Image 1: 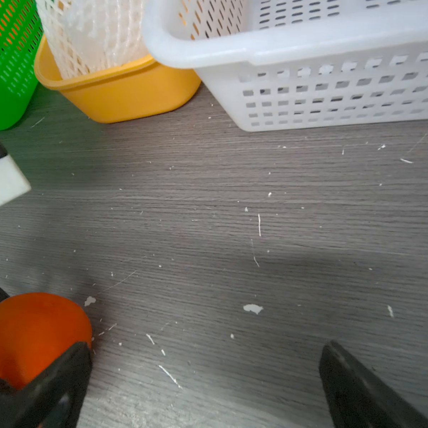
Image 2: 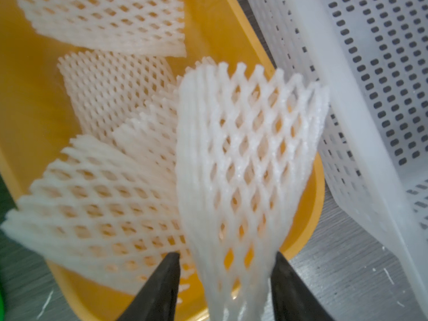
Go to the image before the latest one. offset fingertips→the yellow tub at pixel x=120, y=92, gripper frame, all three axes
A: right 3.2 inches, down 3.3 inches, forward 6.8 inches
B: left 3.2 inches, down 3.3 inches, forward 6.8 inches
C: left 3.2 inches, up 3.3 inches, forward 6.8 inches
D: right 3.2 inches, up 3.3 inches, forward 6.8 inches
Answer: C: left 3.2 inches, up 3.3 inches, forward 6.8 inches
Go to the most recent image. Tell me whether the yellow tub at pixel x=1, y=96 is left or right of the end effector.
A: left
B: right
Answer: A: left
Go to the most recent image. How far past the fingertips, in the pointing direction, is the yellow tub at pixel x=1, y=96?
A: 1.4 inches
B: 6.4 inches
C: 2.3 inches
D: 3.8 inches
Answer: C: 2.3 inches
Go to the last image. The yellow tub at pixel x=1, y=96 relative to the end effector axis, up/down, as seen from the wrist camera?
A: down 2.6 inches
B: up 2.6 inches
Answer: B: up 2.6 inches
